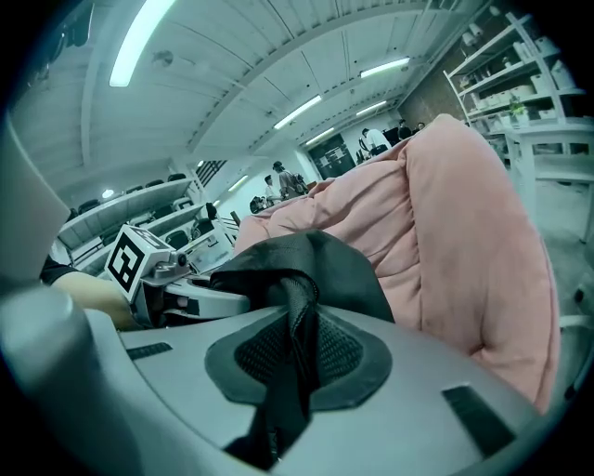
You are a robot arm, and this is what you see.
please estimate depth for point 181,273
1. 29 centimetres
2. 5 centimetres
3. 16 centimetres
4. 9 centimetres
3
please estimate depth for point 186,218
1. 177 centimetres
2. 272 centimetres
1
please estimate depth for point 236,125
1. 950 centimetres
2. 241 centimetres
3. 479 centimetres
2
please estimate depth for point 423,190
1. 17 centimetres
2. 12 centimetres
1
please estimate depth for point 394,131
1. 223 centimetres
2. 376 centimetres
3. 132 centimetres
2
please estimate depth for point 334,150
1. 748 centimetres
2. 507 centimetres
2
How far is point 213,145 from me, looking through this camera?
1. 260 centimetres
2. 160 centimetres
3. 99 centimetres
1
Not the pixel distance, the real one: how far is point 394,131 from point 186,218?
1. 167 centimetres
2. 658 centimetres
3. 331 centimetres
4. 1306 centimetres
2
